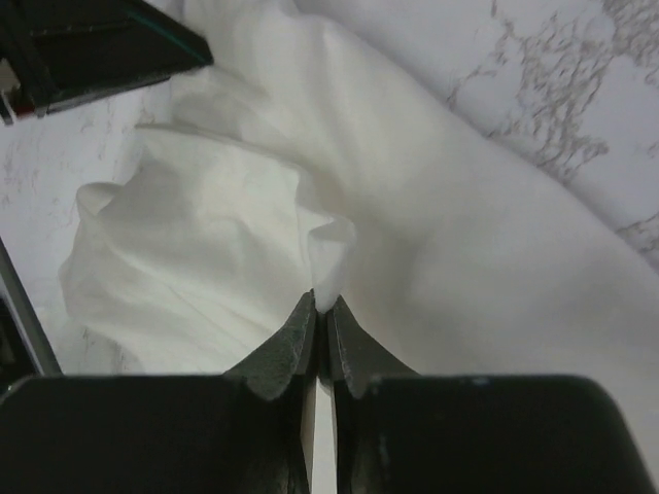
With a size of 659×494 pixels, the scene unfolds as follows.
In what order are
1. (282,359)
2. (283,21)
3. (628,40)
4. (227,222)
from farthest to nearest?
1. (227,222)
2. (283,21)
3. (628,40)
4. (282,359)

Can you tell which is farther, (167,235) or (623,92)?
(167,235)

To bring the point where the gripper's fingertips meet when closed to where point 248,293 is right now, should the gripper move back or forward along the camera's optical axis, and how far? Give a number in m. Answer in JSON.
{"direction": "forward", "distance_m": 0.041}

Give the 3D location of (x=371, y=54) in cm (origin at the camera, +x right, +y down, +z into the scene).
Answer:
(1.8, -7.8, 16.1)

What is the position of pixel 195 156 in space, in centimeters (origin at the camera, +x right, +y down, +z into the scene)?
(-6.7, -4.6, 20.5)

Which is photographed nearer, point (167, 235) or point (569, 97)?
point (569, 97)

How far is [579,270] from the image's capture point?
0.131m

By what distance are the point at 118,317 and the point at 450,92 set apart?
0.222m

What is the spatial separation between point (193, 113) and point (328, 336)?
164 millimetres

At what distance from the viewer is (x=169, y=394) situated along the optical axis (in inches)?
1.31

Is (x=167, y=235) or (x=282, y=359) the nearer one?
(x=282, y=359)

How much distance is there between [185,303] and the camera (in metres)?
0.221

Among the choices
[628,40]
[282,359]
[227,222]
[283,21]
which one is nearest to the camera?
[282,359]

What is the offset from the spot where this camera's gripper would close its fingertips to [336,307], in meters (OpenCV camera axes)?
(0.005, -0.002, -0.022)

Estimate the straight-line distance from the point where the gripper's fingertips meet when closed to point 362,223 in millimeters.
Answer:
41

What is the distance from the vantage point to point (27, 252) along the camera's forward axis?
361 millimetres

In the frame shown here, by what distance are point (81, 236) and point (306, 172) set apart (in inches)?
6.89

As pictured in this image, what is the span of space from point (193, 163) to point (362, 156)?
0.092 m

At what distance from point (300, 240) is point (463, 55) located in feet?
0.319

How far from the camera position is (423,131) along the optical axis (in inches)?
6.11

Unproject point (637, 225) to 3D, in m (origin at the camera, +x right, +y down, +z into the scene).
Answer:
(0.098, -0.007, 0.125)

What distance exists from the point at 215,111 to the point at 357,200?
9.3cm

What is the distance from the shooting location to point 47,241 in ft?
1.106

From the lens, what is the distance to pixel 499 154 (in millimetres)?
142

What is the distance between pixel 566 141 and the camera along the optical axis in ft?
0.440

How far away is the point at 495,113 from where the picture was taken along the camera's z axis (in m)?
0.146

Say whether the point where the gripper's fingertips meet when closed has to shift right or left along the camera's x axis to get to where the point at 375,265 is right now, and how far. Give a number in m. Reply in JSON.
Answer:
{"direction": "right", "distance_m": 0.022}
